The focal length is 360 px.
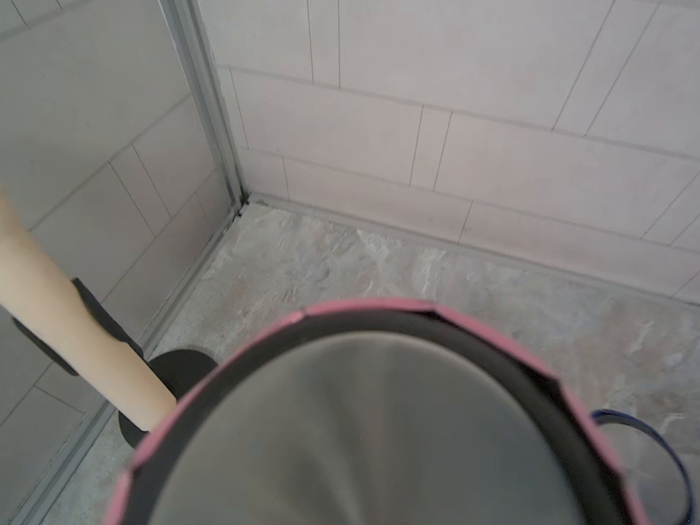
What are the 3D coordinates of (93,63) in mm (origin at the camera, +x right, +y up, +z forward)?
(-248, 181, 360)

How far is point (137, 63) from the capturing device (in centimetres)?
40.1

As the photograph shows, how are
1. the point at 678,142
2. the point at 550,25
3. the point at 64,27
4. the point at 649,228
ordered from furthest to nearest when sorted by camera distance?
the point at 649,228 > the point at 678,142 > the point at 550,25 > the point at 64,27

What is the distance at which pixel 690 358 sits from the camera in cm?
45.5

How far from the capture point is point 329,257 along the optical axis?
0.556m

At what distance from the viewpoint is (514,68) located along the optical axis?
39.7 cm

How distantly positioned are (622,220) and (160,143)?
2.024 ft

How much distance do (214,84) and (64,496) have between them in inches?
19.31

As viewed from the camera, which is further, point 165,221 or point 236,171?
point 236,171

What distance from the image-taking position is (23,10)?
29.9 centimetres

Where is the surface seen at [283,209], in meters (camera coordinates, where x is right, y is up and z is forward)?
(-0.112, 0.083, 0.615)

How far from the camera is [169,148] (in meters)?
0.474

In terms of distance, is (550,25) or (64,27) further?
(550,25)

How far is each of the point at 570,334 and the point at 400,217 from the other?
29.9cm

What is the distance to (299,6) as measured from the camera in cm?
42.9

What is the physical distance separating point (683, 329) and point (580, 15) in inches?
16.60

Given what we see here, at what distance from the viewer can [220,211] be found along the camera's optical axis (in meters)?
0.605

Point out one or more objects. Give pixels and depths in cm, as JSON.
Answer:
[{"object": "close pink thermos", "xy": [367, 452], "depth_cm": 7.7}]
